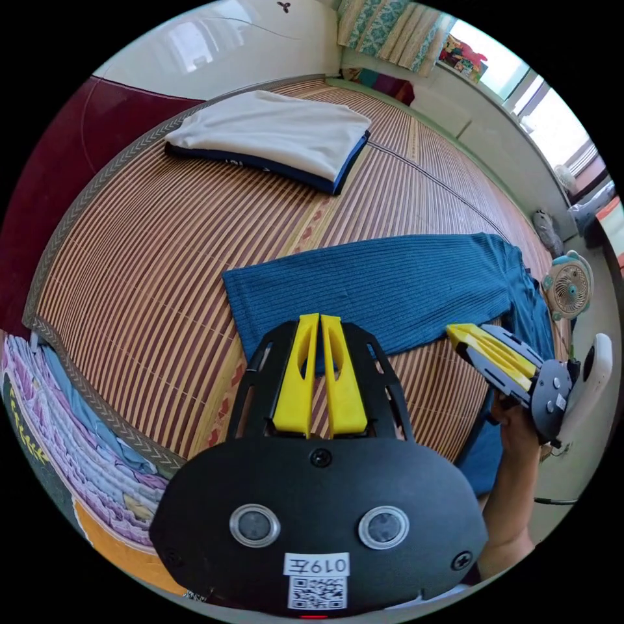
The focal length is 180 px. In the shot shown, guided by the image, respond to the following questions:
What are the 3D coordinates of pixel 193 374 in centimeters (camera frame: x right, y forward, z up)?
(-11.7, 15.0, -5.5)

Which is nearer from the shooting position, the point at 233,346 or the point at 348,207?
the point at 233,346

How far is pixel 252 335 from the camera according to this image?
168mm

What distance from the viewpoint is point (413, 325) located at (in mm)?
202

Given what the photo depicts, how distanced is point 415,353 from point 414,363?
0.041 ft

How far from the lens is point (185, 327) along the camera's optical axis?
0.515 feet

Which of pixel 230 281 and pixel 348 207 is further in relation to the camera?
pixel 348 207

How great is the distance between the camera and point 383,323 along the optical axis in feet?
0.64

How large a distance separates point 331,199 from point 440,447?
0.39 m

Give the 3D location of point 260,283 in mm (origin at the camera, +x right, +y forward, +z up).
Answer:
(-55, 183, 36)

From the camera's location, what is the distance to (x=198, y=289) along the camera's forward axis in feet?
0.55

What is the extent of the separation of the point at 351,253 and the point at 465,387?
251 mm

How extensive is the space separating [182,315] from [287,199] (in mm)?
196

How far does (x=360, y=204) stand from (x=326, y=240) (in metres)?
0.10

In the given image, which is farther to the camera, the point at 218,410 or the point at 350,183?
the point at 350,183

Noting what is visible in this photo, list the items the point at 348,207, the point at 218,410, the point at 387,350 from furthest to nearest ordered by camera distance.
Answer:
the point at 348,207 > the point at 387,350 > the point at 218,410

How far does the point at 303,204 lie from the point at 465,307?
0.28m

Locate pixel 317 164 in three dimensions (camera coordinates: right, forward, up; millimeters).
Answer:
(5, 196, 206)

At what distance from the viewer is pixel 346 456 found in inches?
1.81

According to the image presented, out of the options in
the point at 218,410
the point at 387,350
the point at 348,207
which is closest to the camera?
the point at 218,410

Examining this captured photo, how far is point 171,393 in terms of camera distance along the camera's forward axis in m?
0.14

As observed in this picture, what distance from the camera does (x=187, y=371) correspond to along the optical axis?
0.15m

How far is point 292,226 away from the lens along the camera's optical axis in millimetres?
209
